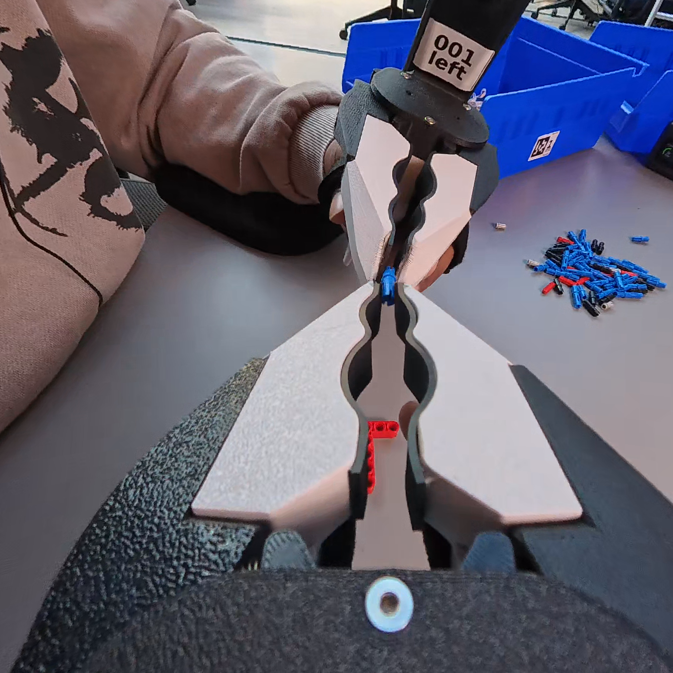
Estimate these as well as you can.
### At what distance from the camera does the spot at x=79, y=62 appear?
327 mm

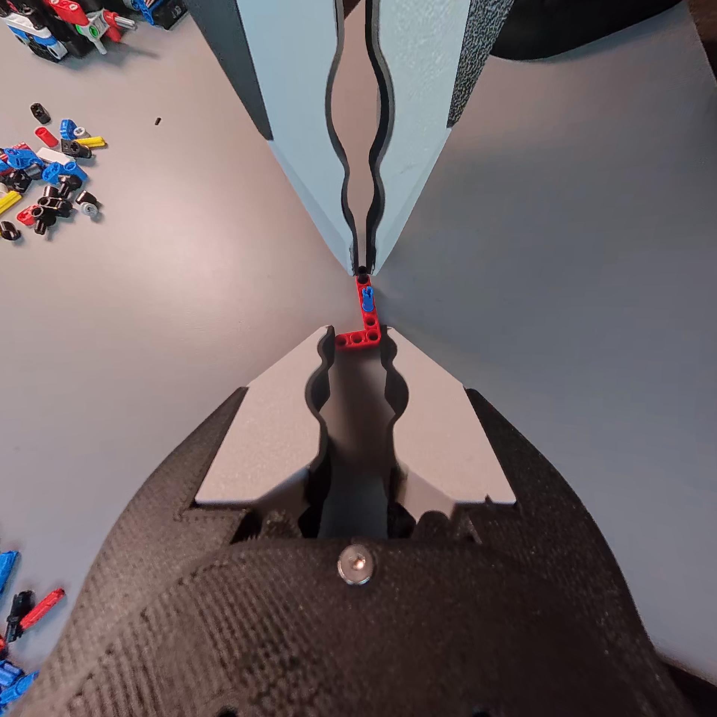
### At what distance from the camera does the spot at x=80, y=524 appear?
134 mm

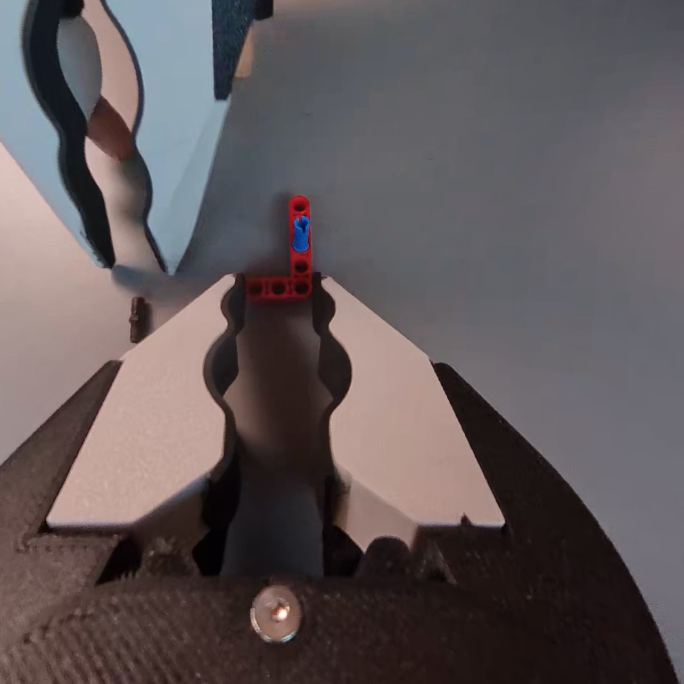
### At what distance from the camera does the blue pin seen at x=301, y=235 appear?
148 mm

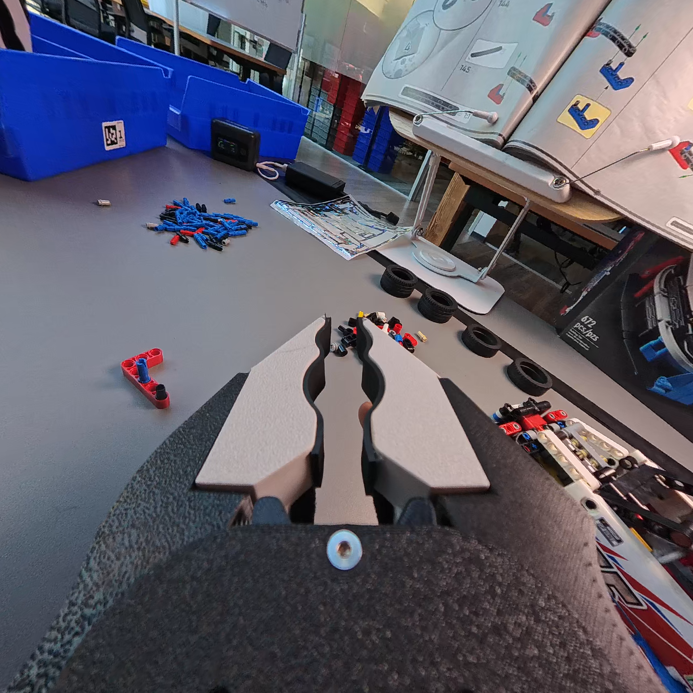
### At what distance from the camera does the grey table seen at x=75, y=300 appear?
207 mm

